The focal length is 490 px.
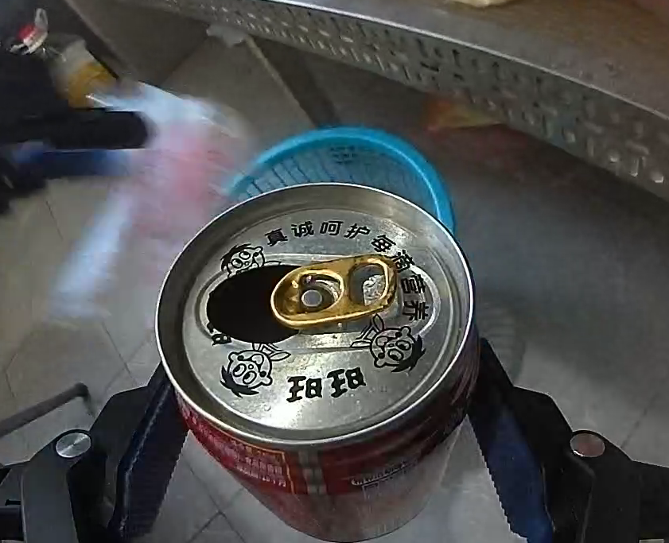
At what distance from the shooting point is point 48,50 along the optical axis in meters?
0.872

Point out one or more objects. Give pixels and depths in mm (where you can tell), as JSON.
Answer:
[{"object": "red drink can", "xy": [324, 342], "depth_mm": 92}, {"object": "blurred bag", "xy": [157, 199]}]

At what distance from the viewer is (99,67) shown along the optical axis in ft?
3.144

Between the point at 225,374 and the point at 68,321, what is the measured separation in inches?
35.39

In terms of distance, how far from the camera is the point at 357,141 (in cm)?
43.7

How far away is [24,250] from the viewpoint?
3.361ft

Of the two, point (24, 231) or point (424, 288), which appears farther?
point (24, 231)

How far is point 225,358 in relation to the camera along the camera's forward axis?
0.093 meters

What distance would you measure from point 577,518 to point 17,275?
48.11 inches

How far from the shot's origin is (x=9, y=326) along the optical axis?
926 millimetres

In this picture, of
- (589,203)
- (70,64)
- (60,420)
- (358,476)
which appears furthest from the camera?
(70,64)

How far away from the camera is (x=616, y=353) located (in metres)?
0.473

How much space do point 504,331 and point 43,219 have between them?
1046mm

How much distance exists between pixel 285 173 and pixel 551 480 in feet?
1.445

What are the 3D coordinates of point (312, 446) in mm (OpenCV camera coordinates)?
(-4, 30, 81)

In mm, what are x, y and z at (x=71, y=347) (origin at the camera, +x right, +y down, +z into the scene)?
(-485, 150, 808)

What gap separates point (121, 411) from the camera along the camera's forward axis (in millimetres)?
90

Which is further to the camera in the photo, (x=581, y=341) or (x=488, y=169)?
(x=488, y=169)
